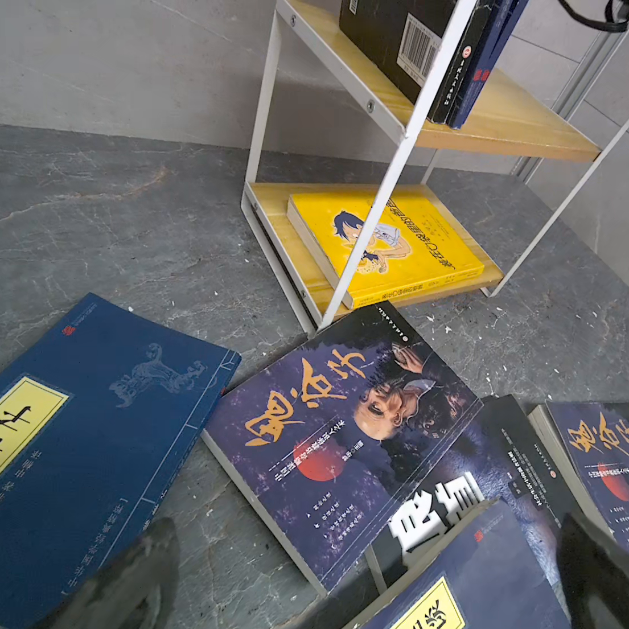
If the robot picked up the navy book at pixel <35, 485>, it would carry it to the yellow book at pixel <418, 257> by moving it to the right in the frame.
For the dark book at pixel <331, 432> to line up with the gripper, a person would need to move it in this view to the right.
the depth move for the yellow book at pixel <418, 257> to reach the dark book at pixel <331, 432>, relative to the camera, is closer
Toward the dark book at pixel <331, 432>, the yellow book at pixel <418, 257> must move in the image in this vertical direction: down.
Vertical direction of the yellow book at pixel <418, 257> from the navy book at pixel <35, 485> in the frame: up
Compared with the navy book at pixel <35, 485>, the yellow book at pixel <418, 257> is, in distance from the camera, farther.
